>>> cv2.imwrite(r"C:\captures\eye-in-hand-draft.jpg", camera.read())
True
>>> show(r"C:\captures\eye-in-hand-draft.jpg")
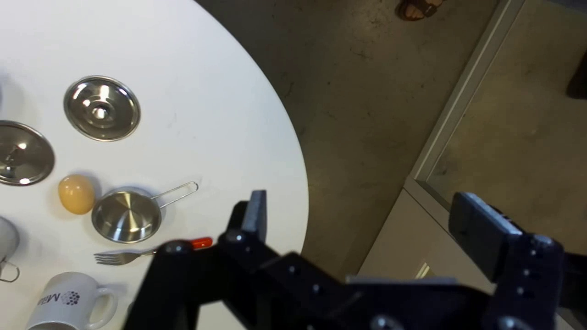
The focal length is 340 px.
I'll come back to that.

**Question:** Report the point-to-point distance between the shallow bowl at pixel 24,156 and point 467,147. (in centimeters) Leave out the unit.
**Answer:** 142.3

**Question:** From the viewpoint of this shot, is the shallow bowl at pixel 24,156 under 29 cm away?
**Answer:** no

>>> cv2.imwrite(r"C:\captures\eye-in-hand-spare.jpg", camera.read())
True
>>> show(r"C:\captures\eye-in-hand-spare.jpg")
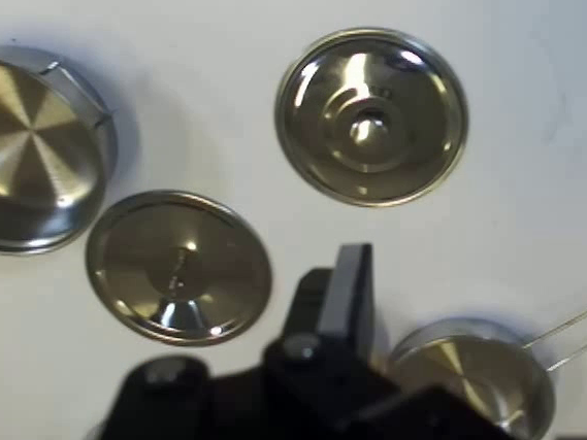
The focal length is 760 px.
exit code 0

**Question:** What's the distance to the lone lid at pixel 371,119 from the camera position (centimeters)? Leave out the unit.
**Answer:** 35.6

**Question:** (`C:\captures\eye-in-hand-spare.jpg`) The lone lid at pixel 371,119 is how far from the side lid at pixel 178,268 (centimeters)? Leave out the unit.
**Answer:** 13.7

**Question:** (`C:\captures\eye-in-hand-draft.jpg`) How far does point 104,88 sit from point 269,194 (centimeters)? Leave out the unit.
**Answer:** 27.5

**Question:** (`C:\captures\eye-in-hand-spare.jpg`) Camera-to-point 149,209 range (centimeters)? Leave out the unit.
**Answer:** 40.8

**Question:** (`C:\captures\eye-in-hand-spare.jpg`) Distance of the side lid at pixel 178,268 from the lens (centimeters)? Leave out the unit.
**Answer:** 42.1

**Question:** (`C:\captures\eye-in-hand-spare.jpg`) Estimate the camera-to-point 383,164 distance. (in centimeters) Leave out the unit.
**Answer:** 36.5

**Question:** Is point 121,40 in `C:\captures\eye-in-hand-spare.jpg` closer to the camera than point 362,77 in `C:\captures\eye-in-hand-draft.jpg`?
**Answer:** yes

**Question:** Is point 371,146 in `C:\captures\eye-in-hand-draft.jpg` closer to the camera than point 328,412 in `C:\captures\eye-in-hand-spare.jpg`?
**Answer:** no

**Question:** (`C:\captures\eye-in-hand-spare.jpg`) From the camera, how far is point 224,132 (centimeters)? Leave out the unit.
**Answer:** 38.1

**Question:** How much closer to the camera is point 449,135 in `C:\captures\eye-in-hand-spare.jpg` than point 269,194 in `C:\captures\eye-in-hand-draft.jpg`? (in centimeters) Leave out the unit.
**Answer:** 19.4

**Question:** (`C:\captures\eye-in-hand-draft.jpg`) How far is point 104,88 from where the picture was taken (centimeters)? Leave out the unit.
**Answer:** 43.8

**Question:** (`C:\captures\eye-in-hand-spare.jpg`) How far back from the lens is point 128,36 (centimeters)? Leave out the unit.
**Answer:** 37.0

